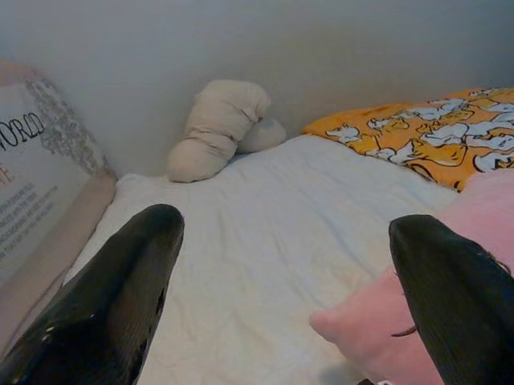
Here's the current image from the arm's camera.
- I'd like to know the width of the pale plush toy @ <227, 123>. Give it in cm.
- 22.8 cm.
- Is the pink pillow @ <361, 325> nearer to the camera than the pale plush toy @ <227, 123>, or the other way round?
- The pink pillow.
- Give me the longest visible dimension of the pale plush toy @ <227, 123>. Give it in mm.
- 354 mm.
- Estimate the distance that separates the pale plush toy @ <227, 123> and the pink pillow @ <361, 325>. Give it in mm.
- 851 mm.
